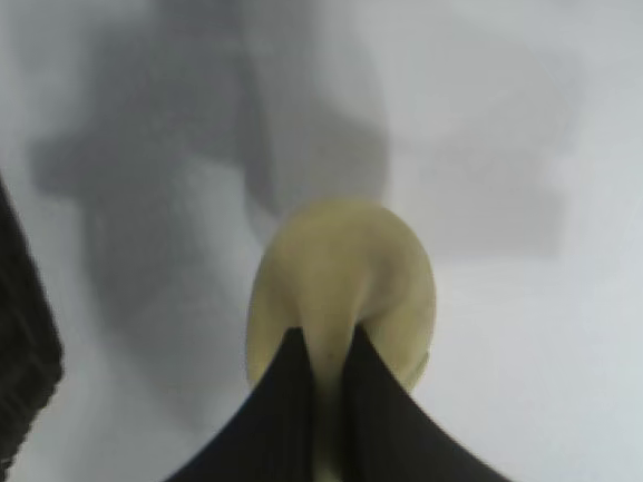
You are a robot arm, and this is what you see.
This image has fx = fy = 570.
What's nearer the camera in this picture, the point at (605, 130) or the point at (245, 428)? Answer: The point at (245, 428).
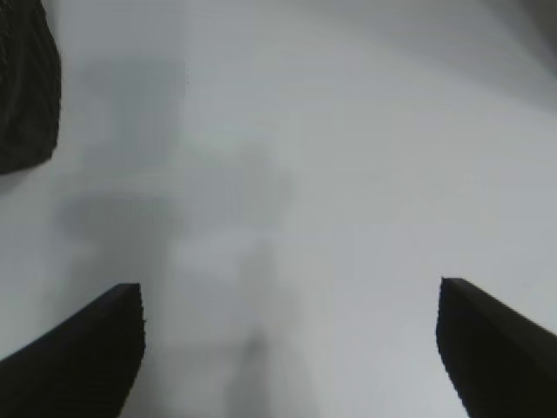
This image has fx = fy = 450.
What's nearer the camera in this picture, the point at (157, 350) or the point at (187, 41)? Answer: The point at (157, 350).
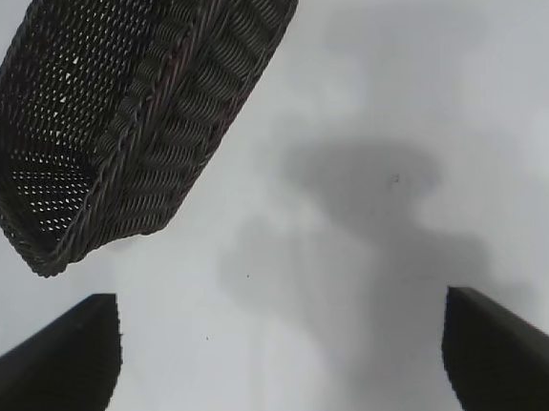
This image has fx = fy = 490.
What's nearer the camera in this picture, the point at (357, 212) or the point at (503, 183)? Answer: The point at (503, 183).
